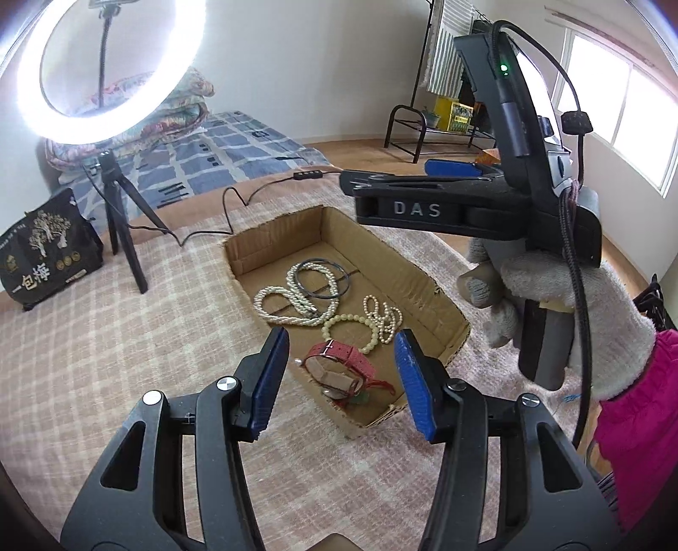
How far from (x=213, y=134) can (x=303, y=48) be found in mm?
937

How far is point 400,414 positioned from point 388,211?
0.216 meters

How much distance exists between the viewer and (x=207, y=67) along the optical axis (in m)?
0.977

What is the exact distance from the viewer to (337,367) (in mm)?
257

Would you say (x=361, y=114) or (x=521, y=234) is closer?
(x=521, y=234)

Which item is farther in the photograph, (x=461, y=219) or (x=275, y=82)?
(x=275, y=82)

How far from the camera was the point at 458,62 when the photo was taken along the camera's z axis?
1.416m

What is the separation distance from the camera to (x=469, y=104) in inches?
73.17

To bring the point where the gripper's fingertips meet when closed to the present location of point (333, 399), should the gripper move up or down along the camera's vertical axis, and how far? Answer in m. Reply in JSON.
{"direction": "down", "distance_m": 0.092}

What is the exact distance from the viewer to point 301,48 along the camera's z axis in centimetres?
120.0

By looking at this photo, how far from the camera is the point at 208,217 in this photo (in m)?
0.429

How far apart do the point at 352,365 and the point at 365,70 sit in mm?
2053

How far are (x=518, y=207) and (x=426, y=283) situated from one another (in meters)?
0.215

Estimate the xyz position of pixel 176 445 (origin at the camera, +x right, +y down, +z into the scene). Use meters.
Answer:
(-0.051, 0.056, 0.056)

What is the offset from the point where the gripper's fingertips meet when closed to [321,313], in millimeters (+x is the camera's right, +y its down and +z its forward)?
(-20, 19, 172)

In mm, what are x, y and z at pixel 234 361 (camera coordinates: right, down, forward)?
(-112, 100, 251)

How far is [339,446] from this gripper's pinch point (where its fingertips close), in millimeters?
150

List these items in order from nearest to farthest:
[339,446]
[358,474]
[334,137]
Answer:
[358,474] < [339,446] < [334,137]

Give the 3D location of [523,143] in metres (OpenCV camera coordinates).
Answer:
(0.074, -0.050, 0.078)

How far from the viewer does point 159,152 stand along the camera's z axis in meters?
0.718

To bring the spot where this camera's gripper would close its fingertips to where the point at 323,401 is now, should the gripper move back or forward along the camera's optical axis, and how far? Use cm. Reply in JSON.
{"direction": "forward", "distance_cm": 6.2}

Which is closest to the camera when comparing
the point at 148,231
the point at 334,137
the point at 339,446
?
the point at 339,446

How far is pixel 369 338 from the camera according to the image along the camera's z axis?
286 mm

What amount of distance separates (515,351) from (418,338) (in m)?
0.158

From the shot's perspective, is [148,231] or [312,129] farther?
[312,129]

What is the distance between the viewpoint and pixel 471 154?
229.2 cm

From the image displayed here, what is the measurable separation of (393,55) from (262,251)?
2113 millimetres
